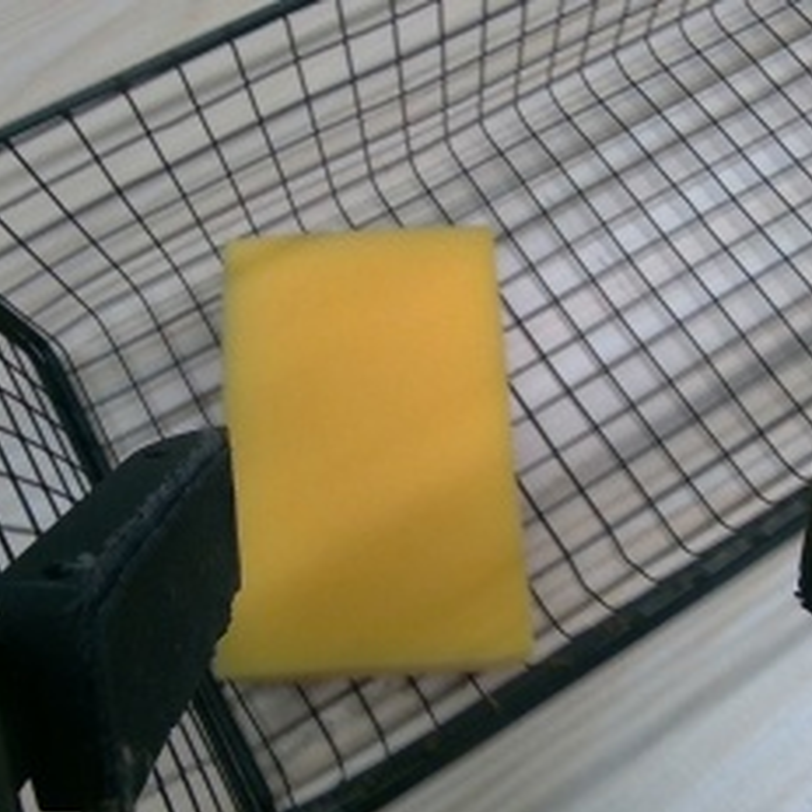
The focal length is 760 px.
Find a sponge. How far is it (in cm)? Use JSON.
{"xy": [372, 442], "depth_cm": 17.8}
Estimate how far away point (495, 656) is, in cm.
16.5
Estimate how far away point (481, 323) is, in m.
0.188
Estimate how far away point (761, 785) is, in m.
0.187
